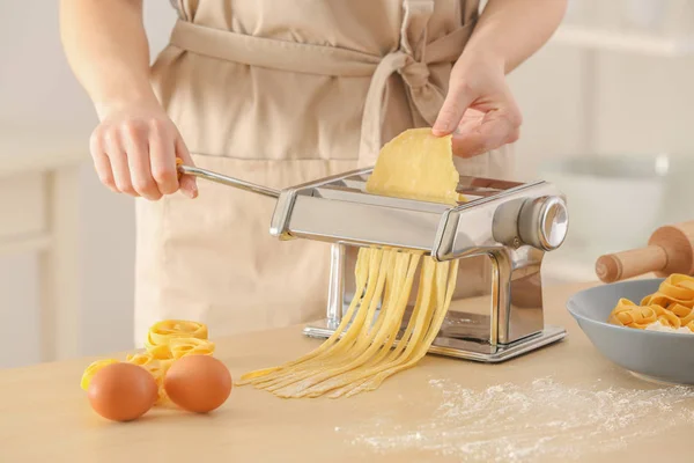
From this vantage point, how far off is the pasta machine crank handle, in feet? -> 5
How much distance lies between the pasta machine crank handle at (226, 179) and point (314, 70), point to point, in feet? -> 1
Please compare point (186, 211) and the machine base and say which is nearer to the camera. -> machine base
